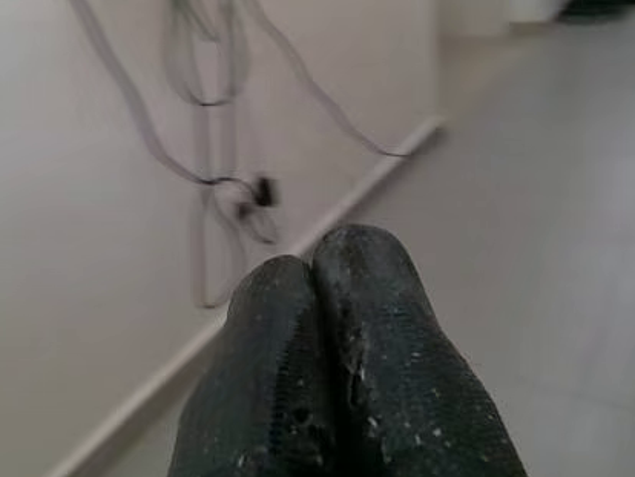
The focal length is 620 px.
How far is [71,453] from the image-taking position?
100.1cm

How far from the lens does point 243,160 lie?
1.203 meters

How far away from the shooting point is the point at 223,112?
1.123 m

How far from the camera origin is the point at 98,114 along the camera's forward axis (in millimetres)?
897

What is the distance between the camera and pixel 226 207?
1189mm

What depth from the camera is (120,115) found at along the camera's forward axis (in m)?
0.929

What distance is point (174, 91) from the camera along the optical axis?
1.012 meters

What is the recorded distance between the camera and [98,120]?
0.899m
